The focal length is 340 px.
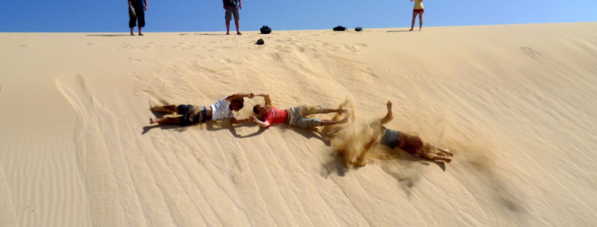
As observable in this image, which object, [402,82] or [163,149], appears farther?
[402,82]

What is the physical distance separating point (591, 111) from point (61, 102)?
8.09 m

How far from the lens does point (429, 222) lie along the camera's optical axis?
3.38 m

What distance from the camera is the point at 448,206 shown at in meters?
3.60

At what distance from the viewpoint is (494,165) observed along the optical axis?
4.25 metres

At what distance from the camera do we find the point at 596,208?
3848mm

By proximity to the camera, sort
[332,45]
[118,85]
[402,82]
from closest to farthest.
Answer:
1. [118,85]
2. [402,82]
3. [332,45]

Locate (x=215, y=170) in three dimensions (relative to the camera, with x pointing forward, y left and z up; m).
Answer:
(3.59, 0.88, -0.60)

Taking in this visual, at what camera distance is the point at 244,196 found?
10.9 ft

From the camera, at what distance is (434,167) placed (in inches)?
161

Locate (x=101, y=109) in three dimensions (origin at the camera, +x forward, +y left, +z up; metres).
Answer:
(4.30, 2.48, 0.04)

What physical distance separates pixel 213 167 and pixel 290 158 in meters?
0.86

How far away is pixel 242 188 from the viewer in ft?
11.1

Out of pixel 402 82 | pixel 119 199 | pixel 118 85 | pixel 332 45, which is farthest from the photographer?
pixel 332 45

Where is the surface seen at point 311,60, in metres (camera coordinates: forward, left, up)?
(6.46, -0.24, 1.00)

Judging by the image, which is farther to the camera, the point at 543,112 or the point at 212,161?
the point at 543,112

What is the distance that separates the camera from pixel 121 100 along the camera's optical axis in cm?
458

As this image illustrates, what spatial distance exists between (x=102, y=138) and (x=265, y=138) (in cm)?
183

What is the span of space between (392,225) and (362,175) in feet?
2.19

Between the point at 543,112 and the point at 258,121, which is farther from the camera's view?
the point at 543,112

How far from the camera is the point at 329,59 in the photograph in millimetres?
6566

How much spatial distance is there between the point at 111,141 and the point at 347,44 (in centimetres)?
545

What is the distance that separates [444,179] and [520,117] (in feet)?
8.05
